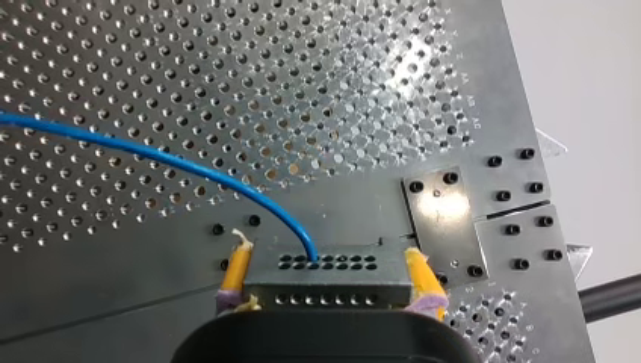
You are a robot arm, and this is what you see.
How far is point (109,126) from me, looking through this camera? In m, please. Roughly 0.37 meters from the viewpoint.
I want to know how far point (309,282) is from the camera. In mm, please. Point (309,282) sits about 110 millimeters away.
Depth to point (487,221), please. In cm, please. The depth is 39 centimeters.
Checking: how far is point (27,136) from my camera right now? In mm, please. Its depth is about 369 millimeters.
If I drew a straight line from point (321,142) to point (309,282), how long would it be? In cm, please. They're about 28 centimeters apart.
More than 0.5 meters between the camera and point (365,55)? no
